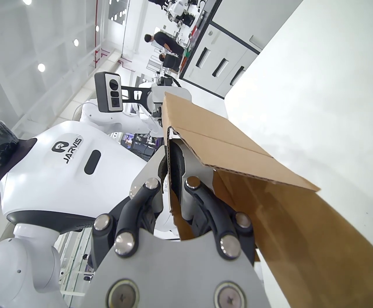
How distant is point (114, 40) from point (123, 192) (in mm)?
7437

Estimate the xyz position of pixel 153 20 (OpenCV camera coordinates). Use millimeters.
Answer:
(-923, -4938, 4950)

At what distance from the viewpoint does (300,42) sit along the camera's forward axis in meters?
0.39

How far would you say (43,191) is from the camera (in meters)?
0.28

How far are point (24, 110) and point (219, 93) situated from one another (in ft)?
15.30

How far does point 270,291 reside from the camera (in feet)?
0.96

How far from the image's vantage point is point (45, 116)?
383.2cm

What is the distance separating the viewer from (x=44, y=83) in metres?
3.50

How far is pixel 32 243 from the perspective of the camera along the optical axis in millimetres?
267

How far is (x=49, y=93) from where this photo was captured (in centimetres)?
374.2

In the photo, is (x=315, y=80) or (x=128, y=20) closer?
(x=315, y=80)

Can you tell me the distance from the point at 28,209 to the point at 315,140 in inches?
25.07

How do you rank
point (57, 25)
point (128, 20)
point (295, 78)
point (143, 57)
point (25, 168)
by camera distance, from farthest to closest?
point (143, 57) > point (128, 20) > point (57, 25) > point (295, 78) > point (25, 168)

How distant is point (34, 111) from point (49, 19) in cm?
227.8

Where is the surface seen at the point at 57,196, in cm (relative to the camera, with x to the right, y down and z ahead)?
(-25.5, 9.4, 28.7)

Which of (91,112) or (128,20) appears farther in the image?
(128,20)

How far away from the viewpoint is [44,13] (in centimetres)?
274.5

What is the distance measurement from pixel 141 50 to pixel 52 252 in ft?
24.01

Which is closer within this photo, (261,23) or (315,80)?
(315,80)

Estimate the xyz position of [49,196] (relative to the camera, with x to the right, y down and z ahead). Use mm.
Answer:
(-268, 92, 282)

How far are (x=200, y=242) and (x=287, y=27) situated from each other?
2.401ft

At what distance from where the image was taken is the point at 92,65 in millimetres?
5058

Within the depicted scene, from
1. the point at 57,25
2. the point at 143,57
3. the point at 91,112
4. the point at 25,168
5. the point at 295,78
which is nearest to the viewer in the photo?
the point at 25,168
